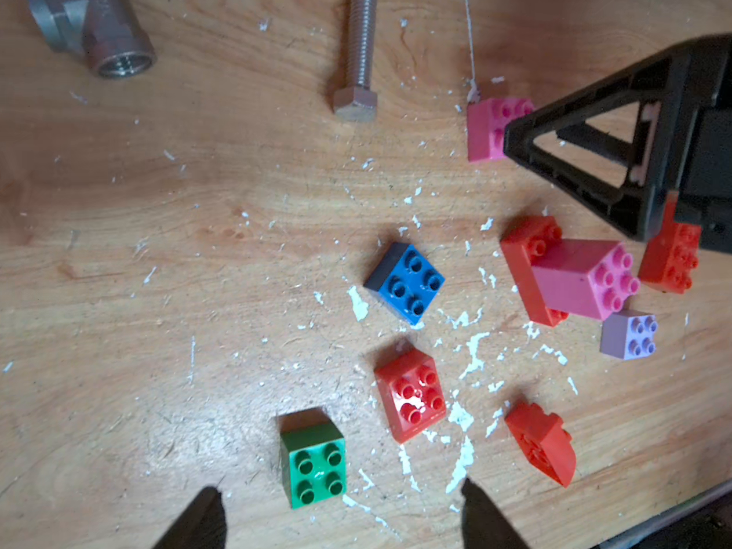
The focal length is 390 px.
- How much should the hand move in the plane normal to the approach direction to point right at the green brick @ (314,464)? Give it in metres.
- 0.011 m left, 0.082 m down.
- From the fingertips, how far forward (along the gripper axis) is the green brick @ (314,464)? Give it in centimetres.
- 7.9 cm.
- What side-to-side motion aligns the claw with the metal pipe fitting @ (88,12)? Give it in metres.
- 0.091 m left.
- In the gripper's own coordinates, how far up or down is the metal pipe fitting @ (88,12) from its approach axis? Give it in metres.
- 0.107 m up.
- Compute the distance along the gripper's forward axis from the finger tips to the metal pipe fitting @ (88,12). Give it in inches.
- 4.2 in.
